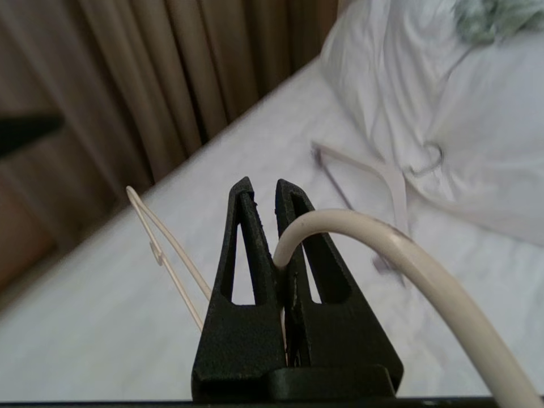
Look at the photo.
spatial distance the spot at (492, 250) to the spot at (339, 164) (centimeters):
39
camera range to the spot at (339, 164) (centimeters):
97
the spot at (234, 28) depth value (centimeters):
168
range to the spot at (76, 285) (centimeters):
78
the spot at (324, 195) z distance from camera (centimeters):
90
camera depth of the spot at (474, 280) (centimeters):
73
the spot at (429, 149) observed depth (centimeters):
85
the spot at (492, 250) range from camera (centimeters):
77
